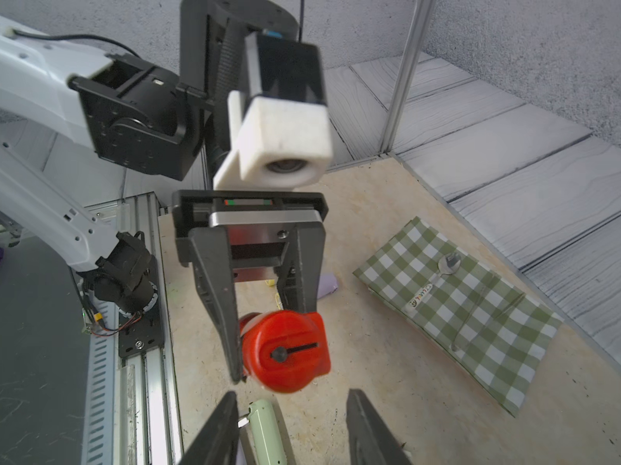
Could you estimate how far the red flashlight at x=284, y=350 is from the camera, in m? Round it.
approx. 0.11 m
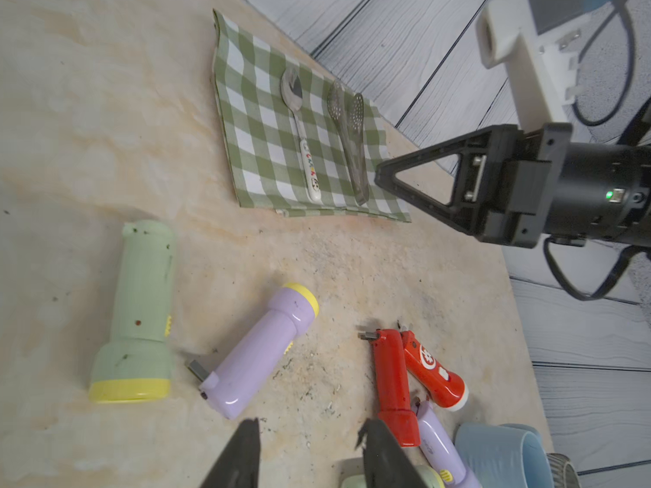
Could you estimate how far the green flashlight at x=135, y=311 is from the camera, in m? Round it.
approx. 0.18 m
